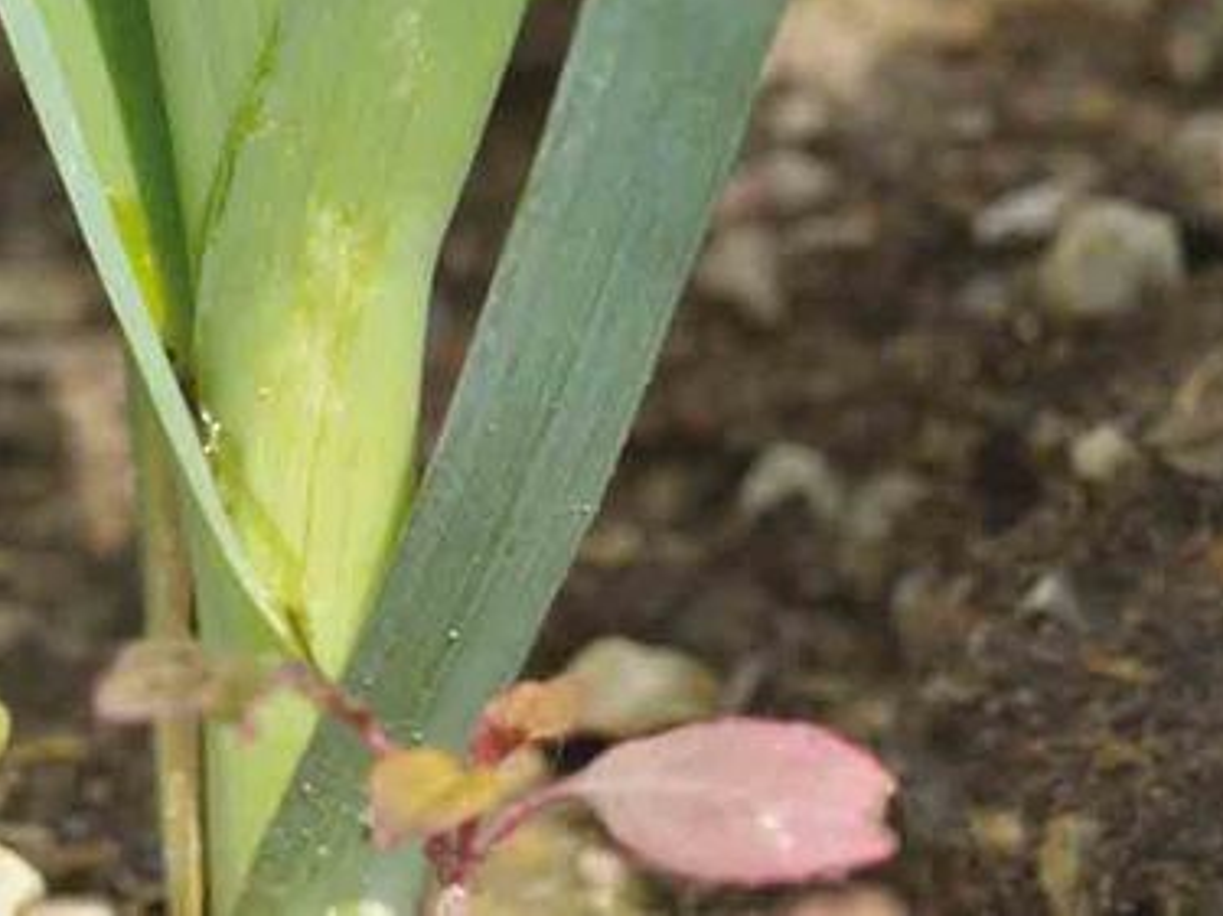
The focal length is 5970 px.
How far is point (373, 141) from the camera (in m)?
0.664
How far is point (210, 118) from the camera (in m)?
0.665
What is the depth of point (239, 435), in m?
0.675
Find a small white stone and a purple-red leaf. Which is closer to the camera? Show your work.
Small white stone: at (1110, 262), depth: about 88.4 cm
Purple-red leaf: at (741, 803), depth: about 62.5 cm
Compare the depths: 62.5 < 88.4
Closer: purple-red leaf
